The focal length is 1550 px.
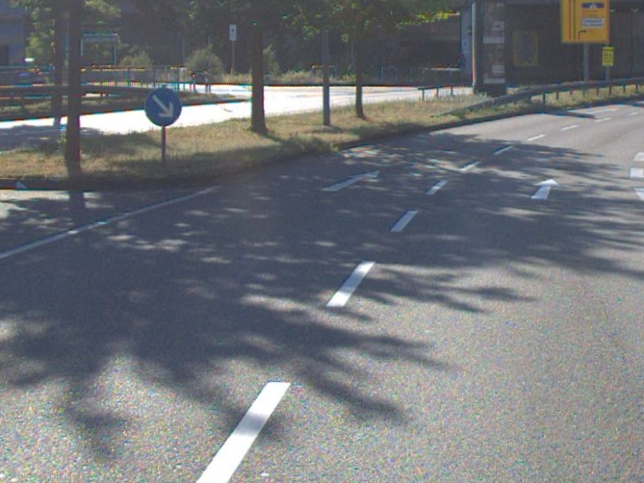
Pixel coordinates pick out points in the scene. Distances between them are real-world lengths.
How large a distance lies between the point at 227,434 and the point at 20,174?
16.8m

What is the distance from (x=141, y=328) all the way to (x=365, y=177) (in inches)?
640

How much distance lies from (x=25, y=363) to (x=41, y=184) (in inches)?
566

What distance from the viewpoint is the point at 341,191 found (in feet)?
76.1

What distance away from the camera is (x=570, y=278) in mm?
13158

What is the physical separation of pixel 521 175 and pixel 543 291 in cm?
1552

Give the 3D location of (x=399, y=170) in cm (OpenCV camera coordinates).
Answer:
(140, -121, 2811)

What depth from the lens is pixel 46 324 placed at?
10.5 metres

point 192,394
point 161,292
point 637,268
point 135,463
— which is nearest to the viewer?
point 135,463

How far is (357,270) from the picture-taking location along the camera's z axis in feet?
44.6

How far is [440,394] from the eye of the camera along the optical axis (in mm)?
8135

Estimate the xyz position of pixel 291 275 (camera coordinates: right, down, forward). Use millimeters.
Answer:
(-250, 269, 13154)

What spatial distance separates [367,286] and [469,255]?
269 centimetres

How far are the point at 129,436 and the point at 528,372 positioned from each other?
2.45 metres

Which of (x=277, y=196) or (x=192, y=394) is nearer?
(x=192, y=394)

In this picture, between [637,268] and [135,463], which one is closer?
[135,463]

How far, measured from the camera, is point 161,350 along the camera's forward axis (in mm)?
9511

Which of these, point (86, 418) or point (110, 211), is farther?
point (110, 211)

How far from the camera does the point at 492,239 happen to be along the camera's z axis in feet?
54.3

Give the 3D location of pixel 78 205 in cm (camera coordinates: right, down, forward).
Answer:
(-300, -44, 1986)

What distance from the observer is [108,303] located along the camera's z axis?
37.2 feet

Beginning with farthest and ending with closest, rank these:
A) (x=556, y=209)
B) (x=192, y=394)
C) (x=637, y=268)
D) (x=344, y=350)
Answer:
(x=556, y=209) > (x=637, y=268) > (x=344, y=350) > (x=192, y=394)

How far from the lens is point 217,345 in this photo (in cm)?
970
